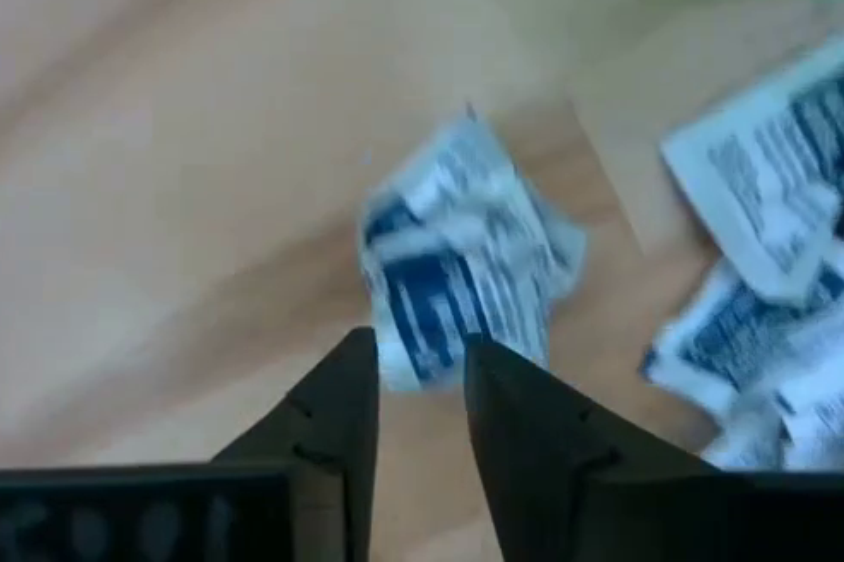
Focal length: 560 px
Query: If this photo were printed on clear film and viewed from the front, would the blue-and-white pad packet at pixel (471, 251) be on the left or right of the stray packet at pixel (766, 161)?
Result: Left.
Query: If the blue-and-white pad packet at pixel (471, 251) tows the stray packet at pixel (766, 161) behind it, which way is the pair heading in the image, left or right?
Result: Left.
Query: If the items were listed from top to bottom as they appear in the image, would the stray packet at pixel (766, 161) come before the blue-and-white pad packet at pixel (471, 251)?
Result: Yes.
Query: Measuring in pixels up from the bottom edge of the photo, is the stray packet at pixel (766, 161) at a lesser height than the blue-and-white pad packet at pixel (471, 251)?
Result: No.
